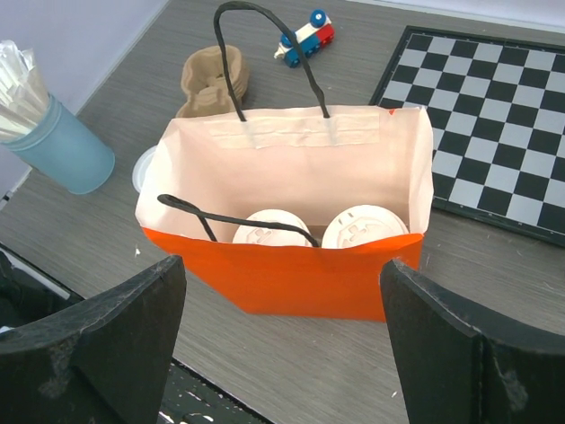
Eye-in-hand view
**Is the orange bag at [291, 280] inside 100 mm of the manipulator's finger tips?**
No

